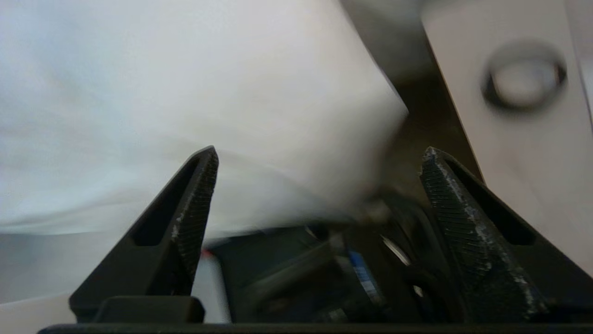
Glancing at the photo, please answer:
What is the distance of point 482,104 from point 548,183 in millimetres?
86

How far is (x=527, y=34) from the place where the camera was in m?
0.28

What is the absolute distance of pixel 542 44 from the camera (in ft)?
0.88

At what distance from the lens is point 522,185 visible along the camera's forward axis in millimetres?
244

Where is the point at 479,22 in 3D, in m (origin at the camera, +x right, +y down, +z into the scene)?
(0.187, -0.153, 0.301)

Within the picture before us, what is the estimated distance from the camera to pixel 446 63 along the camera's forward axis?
300 mm

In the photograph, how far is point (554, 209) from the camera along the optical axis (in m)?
0.23

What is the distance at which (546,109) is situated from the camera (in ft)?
0.82

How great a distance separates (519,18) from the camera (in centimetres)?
28.6

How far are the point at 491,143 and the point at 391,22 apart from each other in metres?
0.20

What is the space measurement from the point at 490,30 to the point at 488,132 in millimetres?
113

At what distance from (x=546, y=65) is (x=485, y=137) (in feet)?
0.27

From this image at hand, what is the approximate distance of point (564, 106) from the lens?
0.24 meters

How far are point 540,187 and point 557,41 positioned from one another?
0.14m

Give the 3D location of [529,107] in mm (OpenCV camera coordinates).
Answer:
(200, -55, 253)

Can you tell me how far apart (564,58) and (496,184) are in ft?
0.42

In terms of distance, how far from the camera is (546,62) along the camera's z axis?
260mm

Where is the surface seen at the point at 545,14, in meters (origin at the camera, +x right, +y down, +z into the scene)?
(0.234, -0.148, 0.277)
